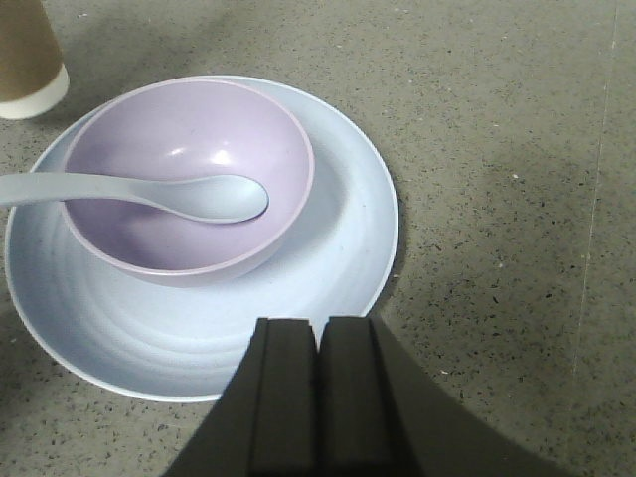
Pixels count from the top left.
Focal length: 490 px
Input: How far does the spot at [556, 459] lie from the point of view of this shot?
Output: Estimated at 9.9 inches.
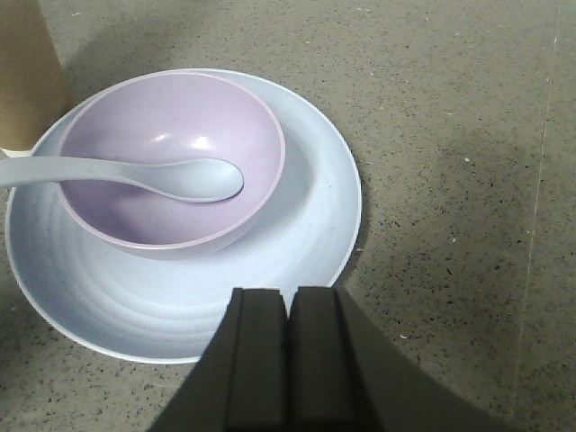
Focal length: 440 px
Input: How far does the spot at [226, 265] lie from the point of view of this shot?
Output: Estimated at 11.2 inches.
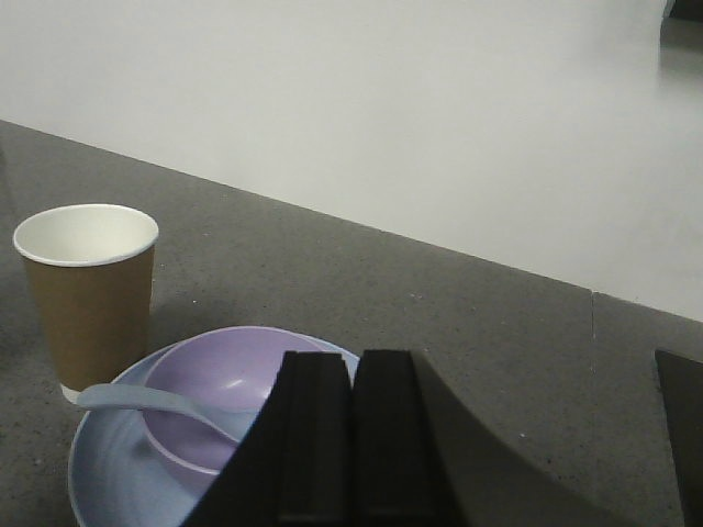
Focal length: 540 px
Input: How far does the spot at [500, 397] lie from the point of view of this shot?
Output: Estimated at 18.4 inches.
